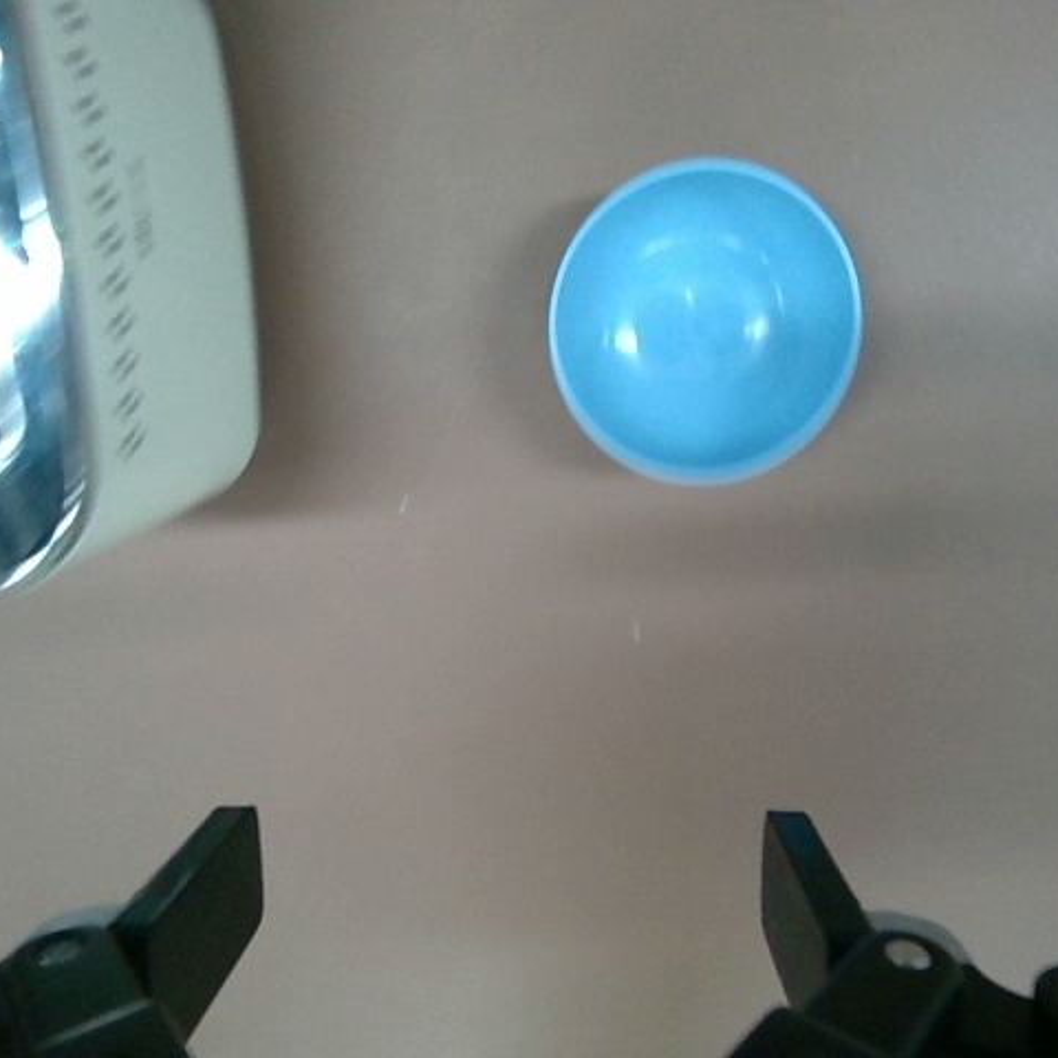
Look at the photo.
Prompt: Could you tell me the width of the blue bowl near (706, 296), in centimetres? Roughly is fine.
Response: roughly 14 cm

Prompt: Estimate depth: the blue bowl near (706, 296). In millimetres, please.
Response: I'd say 405 mm.

